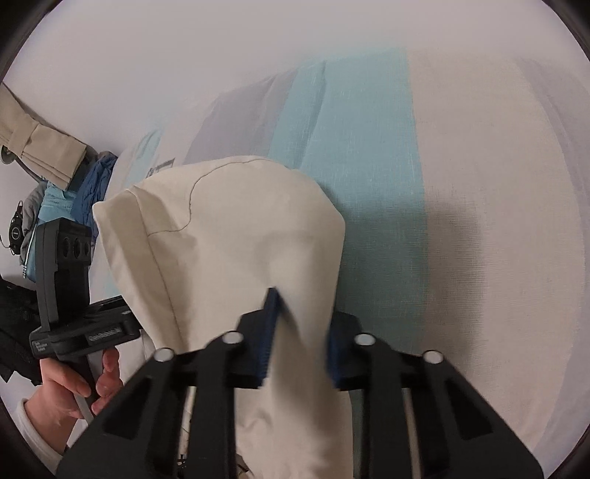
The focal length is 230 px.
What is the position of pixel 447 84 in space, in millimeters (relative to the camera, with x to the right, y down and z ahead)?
(168, -179, 167)

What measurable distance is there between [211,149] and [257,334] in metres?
0.283

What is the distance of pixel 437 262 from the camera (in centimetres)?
13.8

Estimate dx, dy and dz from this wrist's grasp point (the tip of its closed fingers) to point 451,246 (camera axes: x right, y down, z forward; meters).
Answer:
(0.108, -0.033, 0.007)

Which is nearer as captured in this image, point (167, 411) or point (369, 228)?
point (167, 411)

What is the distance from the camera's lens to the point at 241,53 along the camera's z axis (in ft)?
0.922

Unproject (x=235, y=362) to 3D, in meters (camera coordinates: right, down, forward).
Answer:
(-0.022, 0.041, 0.067)

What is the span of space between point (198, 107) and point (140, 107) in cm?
20.0

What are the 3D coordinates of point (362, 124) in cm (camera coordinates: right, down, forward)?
(6.3, -11.7, 19.6)

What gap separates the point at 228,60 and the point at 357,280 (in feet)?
1.355

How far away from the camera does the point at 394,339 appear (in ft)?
0.440

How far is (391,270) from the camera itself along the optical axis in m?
0.150

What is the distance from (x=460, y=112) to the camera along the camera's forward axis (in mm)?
155

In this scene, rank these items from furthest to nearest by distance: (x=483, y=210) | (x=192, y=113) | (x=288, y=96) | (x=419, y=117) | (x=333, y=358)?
1. (x=192, y=113)
2. (x=288, y=96)
3. (x=419, y=117)
4. (x=483, y=210)
5. (x=333, y=358)

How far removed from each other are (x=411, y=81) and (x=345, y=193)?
0.170 meters

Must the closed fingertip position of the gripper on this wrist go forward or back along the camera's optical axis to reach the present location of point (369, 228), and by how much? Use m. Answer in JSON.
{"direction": "forward", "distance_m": 0.037}

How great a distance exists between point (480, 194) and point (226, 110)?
1.174 ft

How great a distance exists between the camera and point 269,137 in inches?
9.29

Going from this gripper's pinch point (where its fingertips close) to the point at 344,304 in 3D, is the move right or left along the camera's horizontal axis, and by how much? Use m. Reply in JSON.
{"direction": "right", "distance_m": 0.032}

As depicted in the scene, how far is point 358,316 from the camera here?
150mm

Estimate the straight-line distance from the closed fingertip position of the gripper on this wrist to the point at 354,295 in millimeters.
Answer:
47

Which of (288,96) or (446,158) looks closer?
(446,158)

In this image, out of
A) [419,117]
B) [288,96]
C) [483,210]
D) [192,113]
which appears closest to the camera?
[483,210]

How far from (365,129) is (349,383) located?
208mm

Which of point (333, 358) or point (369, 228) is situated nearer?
point (333, 358)

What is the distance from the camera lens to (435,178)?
0.505 feet

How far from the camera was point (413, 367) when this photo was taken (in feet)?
0.210
